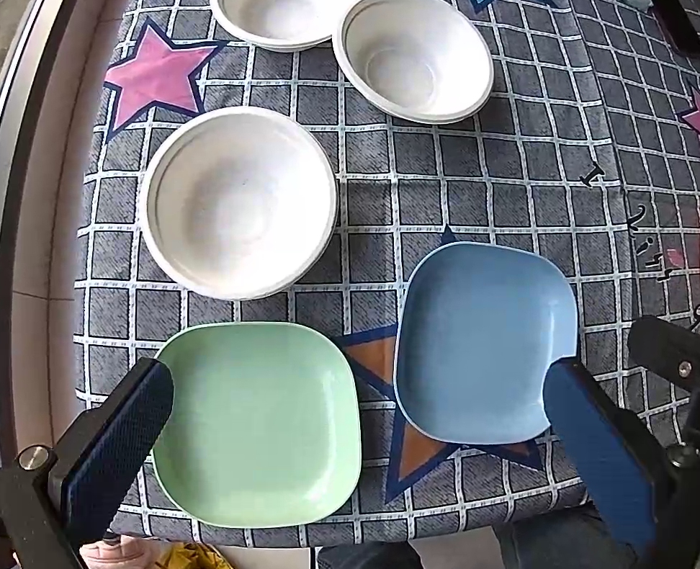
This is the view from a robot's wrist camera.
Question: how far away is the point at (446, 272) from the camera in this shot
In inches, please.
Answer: 13.3 in

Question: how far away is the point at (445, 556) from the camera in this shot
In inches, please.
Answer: 34.0 in

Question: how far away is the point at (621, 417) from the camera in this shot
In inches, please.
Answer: 3.1 in

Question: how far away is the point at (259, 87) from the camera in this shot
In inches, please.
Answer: 13.7 in

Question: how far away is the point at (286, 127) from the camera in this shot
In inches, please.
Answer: 11.7 in

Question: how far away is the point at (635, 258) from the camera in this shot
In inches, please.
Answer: 14.5 in

